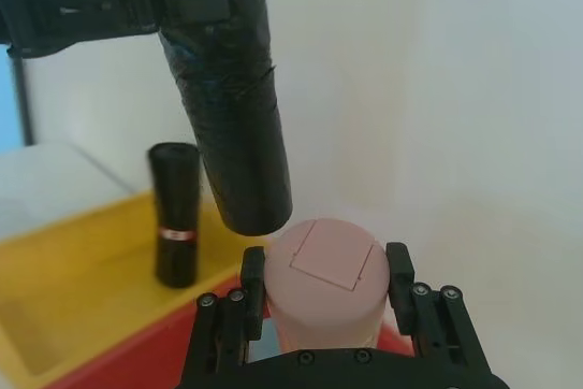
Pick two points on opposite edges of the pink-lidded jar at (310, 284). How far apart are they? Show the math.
Physical size ≈ 4.6 cm
Edge pixels: (266, 287), (388, 280)
Size in pixels = √((388 - 266)² + (287 - 280)²) = 122 px
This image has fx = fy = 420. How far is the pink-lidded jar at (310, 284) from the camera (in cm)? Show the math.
Depth = focal length · physical size / size in pixels = 420 · 4.6 / 122 = 15.8 cm
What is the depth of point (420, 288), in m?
0.153
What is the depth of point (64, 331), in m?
0.388
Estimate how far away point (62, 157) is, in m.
0.647
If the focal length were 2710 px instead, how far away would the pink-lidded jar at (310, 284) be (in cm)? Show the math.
Depth = focal length · physical size / size in pixels = 2710 · 4.6 / 122 = 102.2 cm
